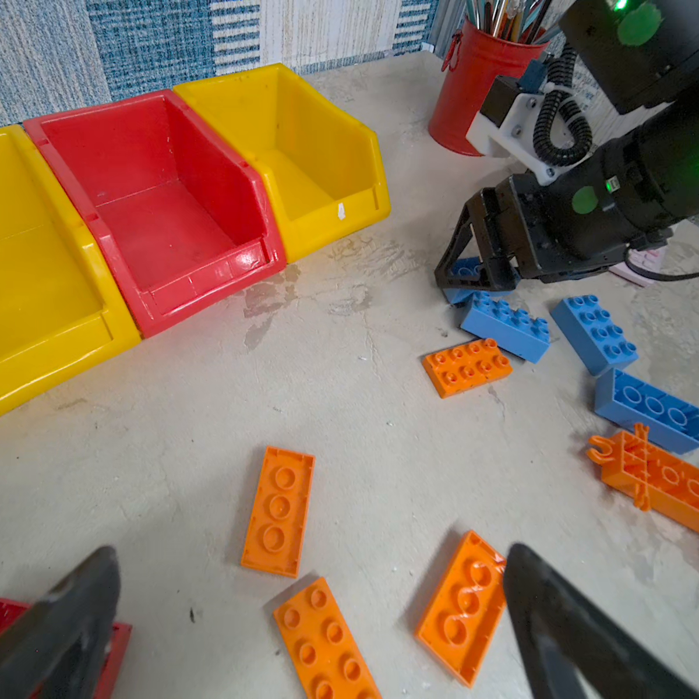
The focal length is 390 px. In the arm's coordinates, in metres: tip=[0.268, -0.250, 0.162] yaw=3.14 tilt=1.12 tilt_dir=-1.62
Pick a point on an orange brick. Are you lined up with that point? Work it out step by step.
Orange brick: at (275, 532)
Spot straight below the gripper: (279, 612)
Error right in the picture: about -0.004 m
Error up in the picture: about 0.037 m
Picture right, in the arm's axes = (cos(yaw), sin(yaw)) = (cos(3.14), sin(3.14)) = (-1.000, 0.002)
Picture up, in the arm's axes = (-sin(yaw), cos(yaw)) = (-0.002, -1.000)
Move = error right * picture right + error up * picture up = -0.004 * (-1.000, 0.002) + 0.037 * (-0.002, -1.000) = (0.004, -0.037) m
Target = tip + move = (0.268, -0.250) + (0.004, -0.037) = (0.272, -0.287) m
Distance to move = sqrt(0.004^2 + (-0.037)^2) = 0.037 m
Lined up (within 0.02 m)? 0.037 >= 0.02, so no
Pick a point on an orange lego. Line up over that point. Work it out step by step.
Orange lego: at (458, 624)
Spot straight below the gripper: (279, 612)
Error right in the picture: about 0.097 m
Error up in the picture: about -0.005 m
Picture right, in the arm's axes = (cos(yaw), sin(yaw)) = (cos(3.14), sin(3.14)) = (-1.000, 0.002)
Picture up, in the arm's axes = (-sin(yaw), cos(yaw)) = (-0.002, -1.000)
Move = error right * picture right + error up * picture up = 0.097 * (-1.000, 0.002) + (-0.005) * (-0.002, -1.000) = (-0.097, 0.005) m
Target = tip + move = (0.268, -0.250) + (-0.097, 0.005) = (0.171, -0.245) m
Distance to move = sqrt((-0.097)^2 + 0.005^2) = 0.097 m
Lined up before moving (within 0.02 m)? 0.097 >= 0.02, so no
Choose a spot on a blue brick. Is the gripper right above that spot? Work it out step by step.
Blue brick: at (629, 401)
Spot straight below the gripper: (279, 612)
Error right in the picture: about 0.252 m
Error up in the picture: about 0.119 m
Picture right, in the arm's axes = (cos(yaw), sin(yaw)) = (cos(3.14), sin(3.14)) = (-1.000, 0.002)
Picture up, in the arm's axes = (-sin(yaw), cos(yaw)) = (-0.002, -1.000)
Move = error right * picture right + error up * picture up = 0.252 * (-1.000, 0.002) + 0.119 * (-0.002, -1.000) = (-0.252, -0.118) m
Target = tip + move = (0.268, -0.250) + (-0.252, -0.118) = (0.016, -0.368) m
Distance to move = sqrt((-0.252)^2 + (-0.118)^2) = 0.278 m
Lined up (within 0.02 m)? 0.278 >= 0.02, so no
